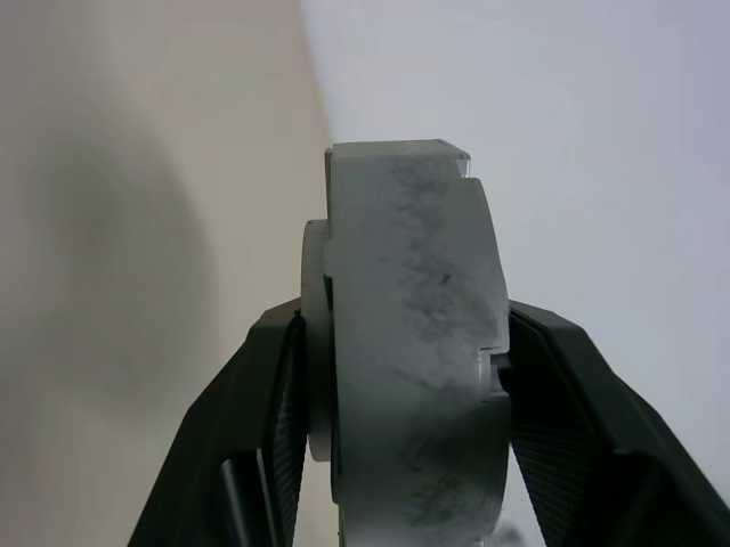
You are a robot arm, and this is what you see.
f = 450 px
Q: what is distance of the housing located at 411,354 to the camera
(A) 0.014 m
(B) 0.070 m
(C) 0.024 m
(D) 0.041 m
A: B
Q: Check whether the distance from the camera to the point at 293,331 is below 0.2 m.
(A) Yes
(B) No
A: A
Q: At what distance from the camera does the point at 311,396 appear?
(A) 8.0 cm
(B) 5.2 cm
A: A
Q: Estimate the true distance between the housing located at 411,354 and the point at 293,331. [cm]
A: 2.1 cm
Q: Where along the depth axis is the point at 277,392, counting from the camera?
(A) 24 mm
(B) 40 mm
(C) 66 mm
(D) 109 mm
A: C
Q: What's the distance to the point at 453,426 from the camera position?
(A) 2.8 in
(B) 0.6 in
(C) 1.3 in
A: A
